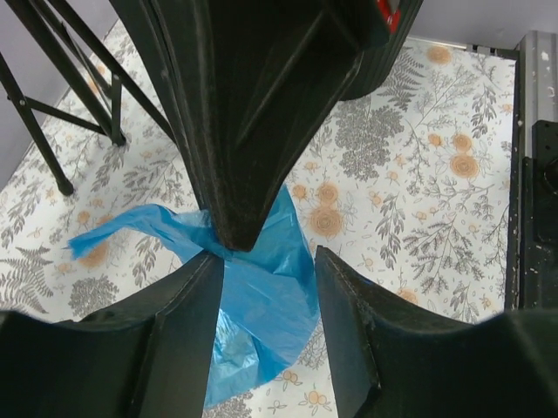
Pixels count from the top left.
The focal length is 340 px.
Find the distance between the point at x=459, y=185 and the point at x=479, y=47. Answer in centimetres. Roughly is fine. Close to 30 cm.
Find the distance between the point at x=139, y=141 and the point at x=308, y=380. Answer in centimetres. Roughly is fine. Close to 41 cm.
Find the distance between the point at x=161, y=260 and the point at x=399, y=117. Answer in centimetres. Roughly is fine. Close to 41 cm.
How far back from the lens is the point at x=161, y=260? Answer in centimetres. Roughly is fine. About 45 cm.
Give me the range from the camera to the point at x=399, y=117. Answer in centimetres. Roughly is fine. 53 cm, roughly.
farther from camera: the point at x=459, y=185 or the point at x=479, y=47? The point at x=479, y=47 lies farther out.
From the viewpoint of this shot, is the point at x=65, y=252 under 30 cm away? No.
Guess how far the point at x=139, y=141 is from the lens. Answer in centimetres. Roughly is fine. Roughly 52 cm.
